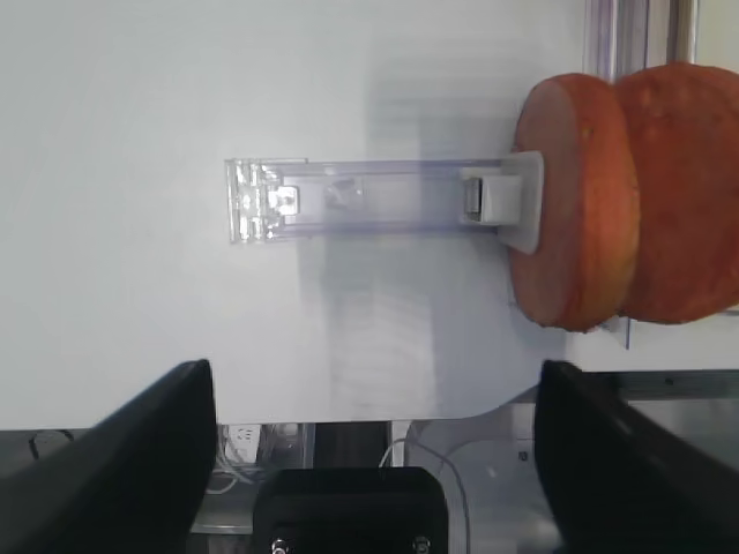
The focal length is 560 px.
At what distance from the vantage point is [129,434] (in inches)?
3.39

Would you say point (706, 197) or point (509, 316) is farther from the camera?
point (509, 316)

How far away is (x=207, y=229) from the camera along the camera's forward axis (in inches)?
10.54

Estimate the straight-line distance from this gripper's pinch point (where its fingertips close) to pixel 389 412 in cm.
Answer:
17.5

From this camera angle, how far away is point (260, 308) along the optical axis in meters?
0.28

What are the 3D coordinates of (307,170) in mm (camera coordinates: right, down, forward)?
(-29, -38, 264)

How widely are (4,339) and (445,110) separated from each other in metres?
0.24

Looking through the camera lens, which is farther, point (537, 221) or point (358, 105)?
point (358, 105)

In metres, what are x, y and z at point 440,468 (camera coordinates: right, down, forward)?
(0.065, 0.203, 0.532)

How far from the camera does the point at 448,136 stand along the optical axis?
263mm

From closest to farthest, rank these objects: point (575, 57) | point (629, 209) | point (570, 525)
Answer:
point (570, 525)
point (629, 209)
point (575, 57)

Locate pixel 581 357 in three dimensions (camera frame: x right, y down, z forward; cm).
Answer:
(10.6, 5.3, 28.6)

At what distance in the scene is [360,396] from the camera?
285mm

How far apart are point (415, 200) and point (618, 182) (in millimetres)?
110

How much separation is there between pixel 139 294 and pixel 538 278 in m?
0.18

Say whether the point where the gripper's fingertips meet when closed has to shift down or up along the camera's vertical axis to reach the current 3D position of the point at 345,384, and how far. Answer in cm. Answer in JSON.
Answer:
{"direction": "down", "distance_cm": 3.9}

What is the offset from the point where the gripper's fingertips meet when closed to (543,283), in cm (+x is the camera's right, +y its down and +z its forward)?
(6.2, -1.6, 8.8)

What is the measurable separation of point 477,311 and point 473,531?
0.36 meters

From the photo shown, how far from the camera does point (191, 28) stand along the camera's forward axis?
0.830ft

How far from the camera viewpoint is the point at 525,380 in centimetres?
28.7

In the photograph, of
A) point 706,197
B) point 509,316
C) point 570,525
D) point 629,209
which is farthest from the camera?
point 509,316

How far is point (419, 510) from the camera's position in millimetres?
285

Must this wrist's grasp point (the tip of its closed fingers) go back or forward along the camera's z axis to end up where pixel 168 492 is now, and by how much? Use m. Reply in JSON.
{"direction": "back", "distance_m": 0.025}

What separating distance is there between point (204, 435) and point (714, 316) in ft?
0.88

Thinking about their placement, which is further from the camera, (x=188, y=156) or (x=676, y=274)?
(x=188, y=156)

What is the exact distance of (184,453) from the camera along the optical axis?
0.10 meters

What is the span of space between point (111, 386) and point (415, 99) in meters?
0.20
